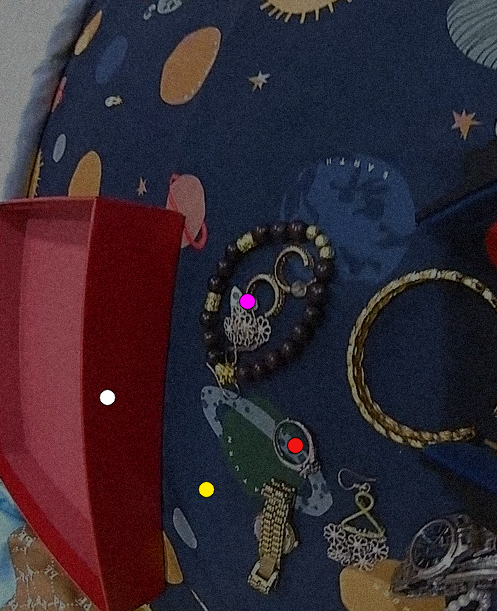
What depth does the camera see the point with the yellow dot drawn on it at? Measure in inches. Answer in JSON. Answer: {"value_in": 7.3}
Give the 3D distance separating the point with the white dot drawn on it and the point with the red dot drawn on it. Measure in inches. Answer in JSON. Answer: {"value_in": 3.4}
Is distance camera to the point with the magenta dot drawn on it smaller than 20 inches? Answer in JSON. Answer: {"value": true}
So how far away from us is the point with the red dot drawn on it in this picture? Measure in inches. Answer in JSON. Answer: {"value_in": 6.1}
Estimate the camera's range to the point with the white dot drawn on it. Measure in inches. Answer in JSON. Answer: {"value_in": 6.8}
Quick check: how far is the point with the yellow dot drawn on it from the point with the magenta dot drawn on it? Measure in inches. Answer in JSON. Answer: {"value_in": 3.8}
